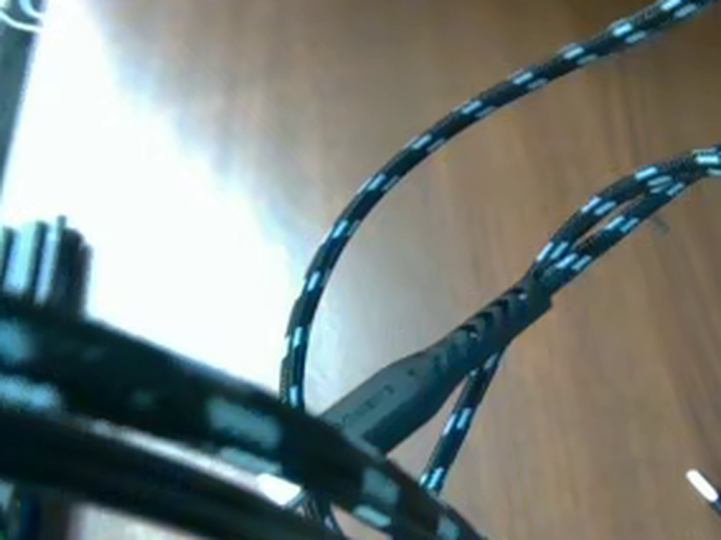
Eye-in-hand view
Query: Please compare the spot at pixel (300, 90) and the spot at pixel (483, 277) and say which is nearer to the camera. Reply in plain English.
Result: Between the spot at pixel (300, 90) and the spot at pixel (483, 277), the one that comes first in depth is the spot at pixel (483, 277).
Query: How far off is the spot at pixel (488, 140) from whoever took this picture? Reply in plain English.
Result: The distance from the camera to the spot at pixel (488, 140) is 494mm.
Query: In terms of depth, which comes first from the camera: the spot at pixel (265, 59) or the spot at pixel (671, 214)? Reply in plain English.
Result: Of the spot at pixel (671, 214) and the spot at pixel (265, 59), the one nearer the lens is the spot at pixel (671, 214).
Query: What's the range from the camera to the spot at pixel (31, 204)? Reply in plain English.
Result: The distance between the lens and the spot at pixel (31, 204) is 559mm.
